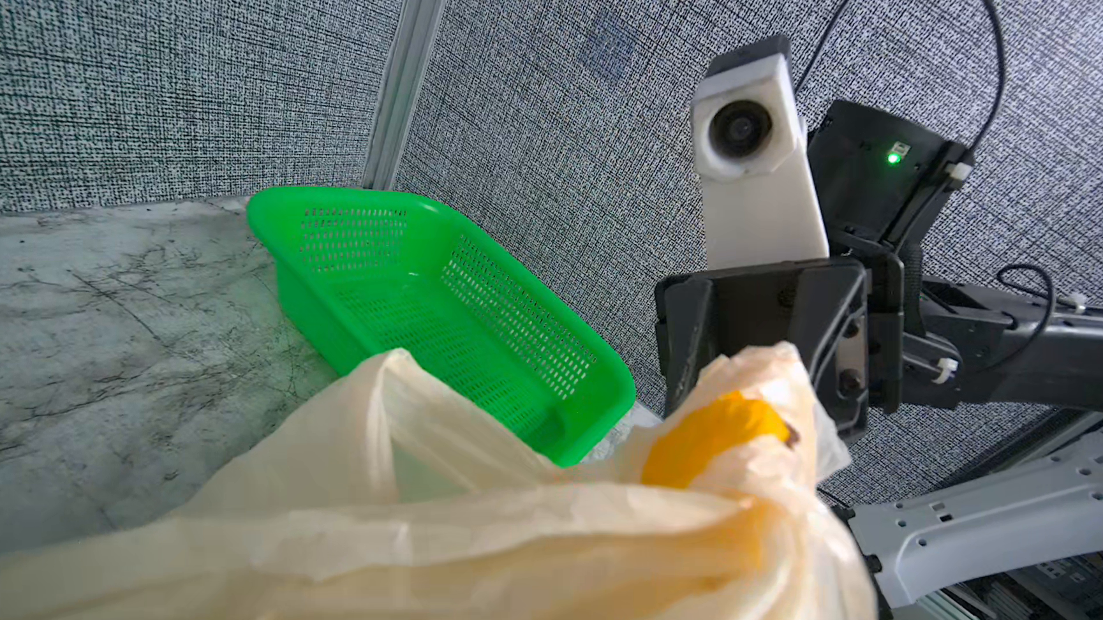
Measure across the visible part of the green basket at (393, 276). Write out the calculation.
True size ≈ 37.9 cm
Edge pixels: (253, 231), (634, 390)
Size in pixels = √((634 − 253)² + (390 − 231)²) = 413 px
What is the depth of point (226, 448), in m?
0.310
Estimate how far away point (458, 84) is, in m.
0.660
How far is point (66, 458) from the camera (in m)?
0.261
